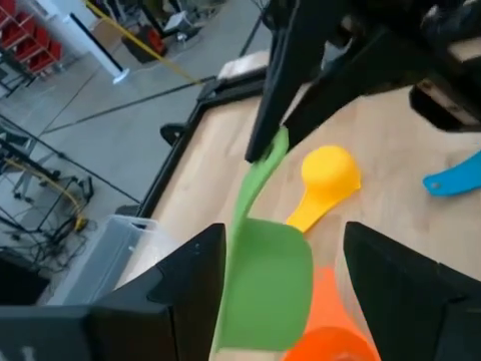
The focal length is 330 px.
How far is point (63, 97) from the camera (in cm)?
516.9
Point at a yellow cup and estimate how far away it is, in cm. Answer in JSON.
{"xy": [331, 171], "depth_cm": 38.6}
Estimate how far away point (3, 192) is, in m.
3.238
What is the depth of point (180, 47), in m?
4.038
